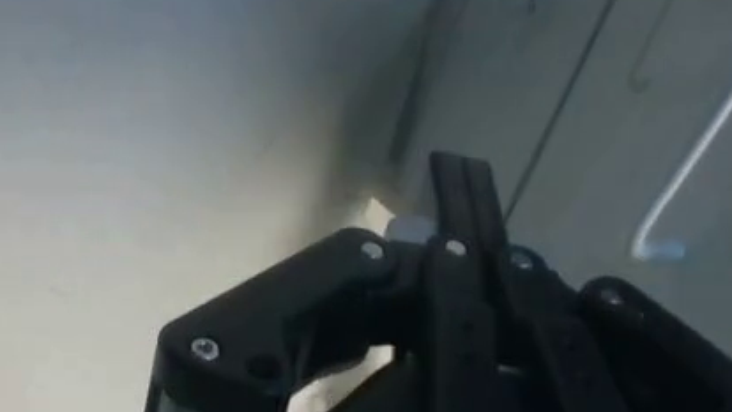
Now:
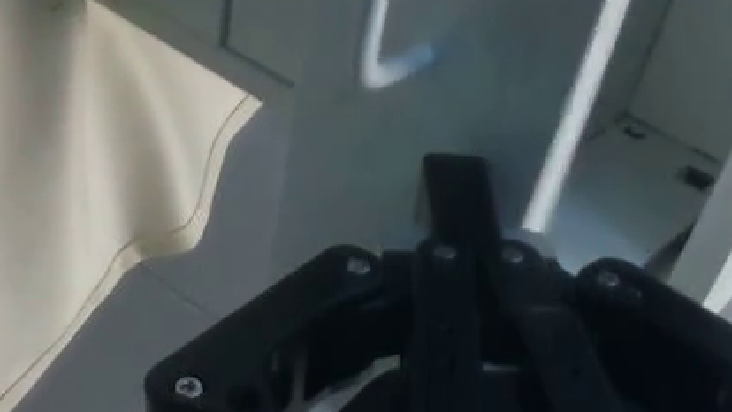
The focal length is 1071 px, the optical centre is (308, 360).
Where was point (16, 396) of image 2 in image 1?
out of view
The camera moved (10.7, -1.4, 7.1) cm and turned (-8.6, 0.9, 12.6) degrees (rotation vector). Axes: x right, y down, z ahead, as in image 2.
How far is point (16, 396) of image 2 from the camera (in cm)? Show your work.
Same point in image 1: out of view, so can't triangulate
Depth ≈ 69.1 cm
